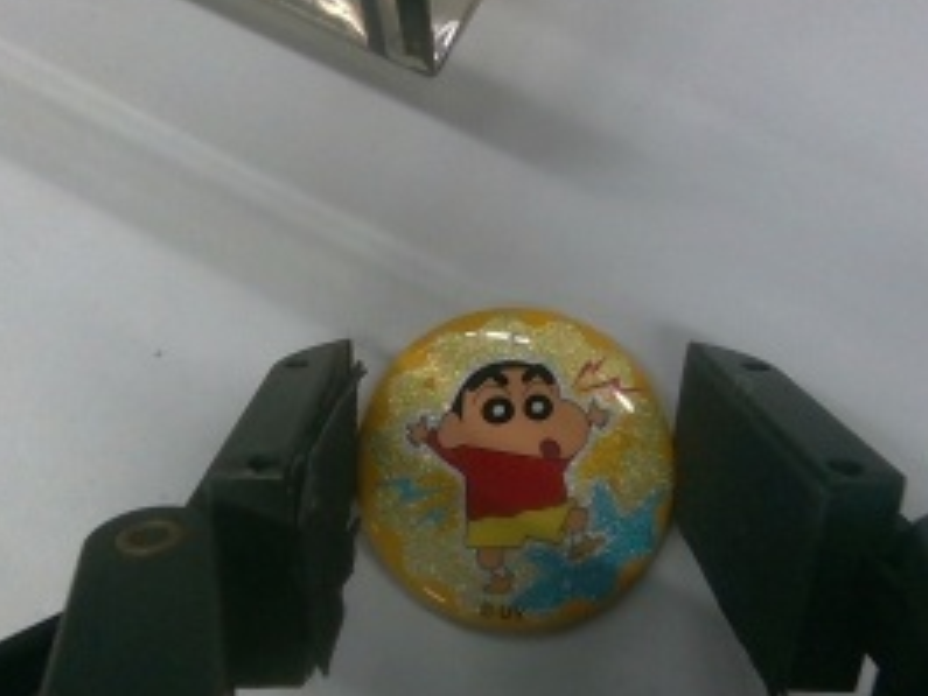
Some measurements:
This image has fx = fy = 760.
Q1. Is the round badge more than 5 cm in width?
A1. no

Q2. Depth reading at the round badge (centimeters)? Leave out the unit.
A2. 8.9

